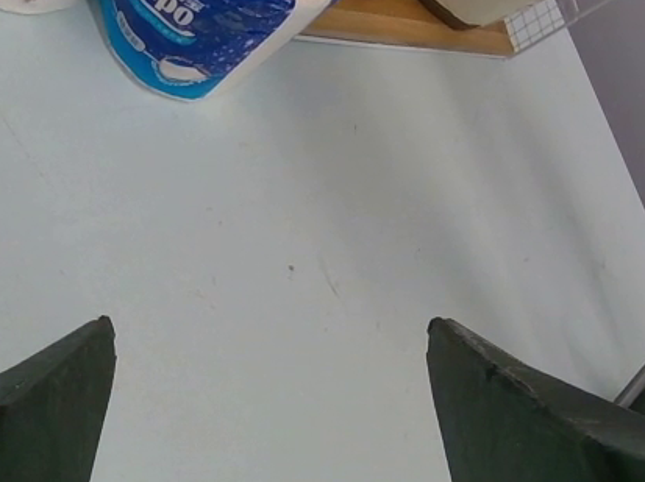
### Estimate, in the real 3D scene, the distance from the spot at (135,69) to the spot at (583,434). In centimeters, please.
33.0

### Estimate, in the real 3D scene, the distance from the spot at (183,258) to the spot at (63,428). In centimeters, please.
24.4

### Estimate, in the real 3D scene, the distance from the spot at (414,109) to the spot at (181,411). In centimeters, please.
32.1

### Which is nearer to us in this shot, the spot at (197,2) or the spot at (583,434)?
spot at (583,434)

### How far from the camera would you say the spot at (135,69) is? In centimeters, please.
35.0

### Camera-to-spot at (63,428) range? In centimeters, please.
10.9

### Order the spot at (414,109) and the spot at (183,258) by distance to the camera: which is closest?
spot at (183,258)

